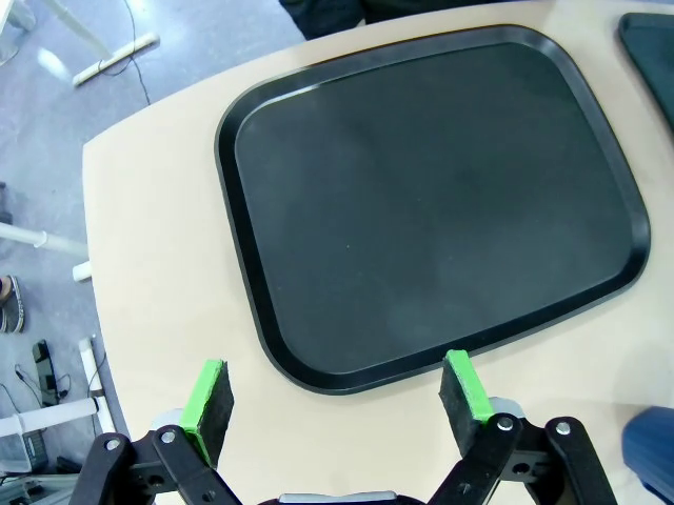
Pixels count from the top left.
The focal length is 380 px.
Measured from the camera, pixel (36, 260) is 131.3 cm away.
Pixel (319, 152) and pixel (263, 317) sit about 13.8 cm from each other.
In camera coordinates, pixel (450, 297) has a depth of 27.4 cm.
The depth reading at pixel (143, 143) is 32.7 cm.
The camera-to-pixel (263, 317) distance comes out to 27.8 cm.
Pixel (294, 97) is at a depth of 31.2 cm.
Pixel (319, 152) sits 30.1 cm from the camera.
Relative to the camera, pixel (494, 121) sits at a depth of 29.1 cm.
